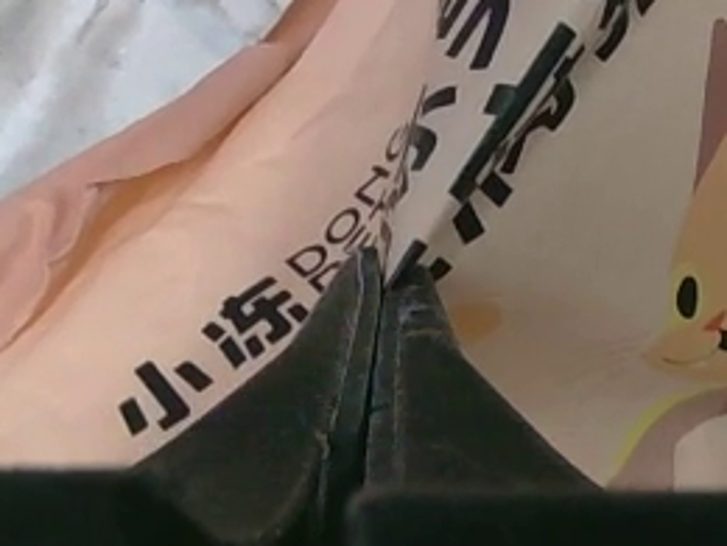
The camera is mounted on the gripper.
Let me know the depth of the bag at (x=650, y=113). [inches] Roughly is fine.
The depth is 6 in.
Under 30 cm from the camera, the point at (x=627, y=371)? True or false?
True
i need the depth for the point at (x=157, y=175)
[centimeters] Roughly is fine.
About 21 cm from the camera.
